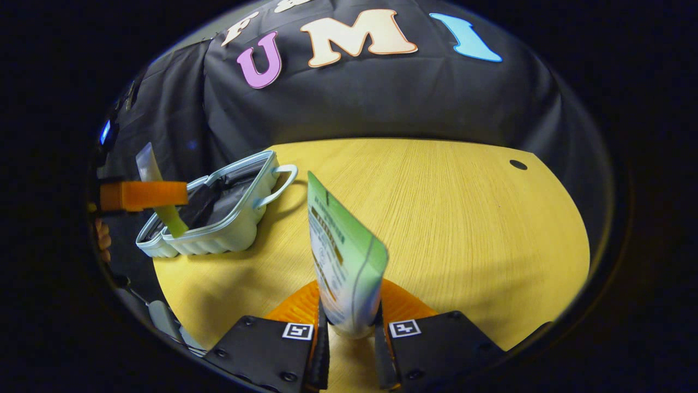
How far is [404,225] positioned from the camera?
23.2 cm

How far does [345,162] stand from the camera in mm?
443

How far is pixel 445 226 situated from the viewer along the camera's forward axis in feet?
0.692

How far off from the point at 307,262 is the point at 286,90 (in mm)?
697

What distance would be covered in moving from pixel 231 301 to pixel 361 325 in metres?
0.217

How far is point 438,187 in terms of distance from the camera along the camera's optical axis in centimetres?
28.4

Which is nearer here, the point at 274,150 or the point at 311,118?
the point at 311,118

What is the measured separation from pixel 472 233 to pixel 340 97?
23.20 inches

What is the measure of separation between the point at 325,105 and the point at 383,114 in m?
0.215

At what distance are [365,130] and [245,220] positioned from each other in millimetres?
517

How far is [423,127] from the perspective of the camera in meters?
0.484

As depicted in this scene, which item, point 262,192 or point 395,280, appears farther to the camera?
point 262,192

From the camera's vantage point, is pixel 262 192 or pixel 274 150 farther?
pixel 274 150

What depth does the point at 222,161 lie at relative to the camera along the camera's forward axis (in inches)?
38.30

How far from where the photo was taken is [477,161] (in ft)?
1.085

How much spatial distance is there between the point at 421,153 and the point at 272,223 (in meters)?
0.402

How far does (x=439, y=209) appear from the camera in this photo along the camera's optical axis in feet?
0.783

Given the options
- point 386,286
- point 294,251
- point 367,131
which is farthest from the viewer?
point 367,131

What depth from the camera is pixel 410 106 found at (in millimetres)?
448

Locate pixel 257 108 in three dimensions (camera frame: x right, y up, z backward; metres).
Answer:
(-0.428, 0.491, -0.613)

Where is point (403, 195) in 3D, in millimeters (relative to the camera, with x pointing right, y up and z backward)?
(93, 14, -288)

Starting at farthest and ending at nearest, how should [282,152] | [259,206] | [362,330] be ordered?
1. [282,152]
2. [259,206]
3. [362,330]

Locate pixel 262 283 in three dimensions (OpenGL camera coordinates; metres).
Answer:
(-0.117, -0.125, -0.190)
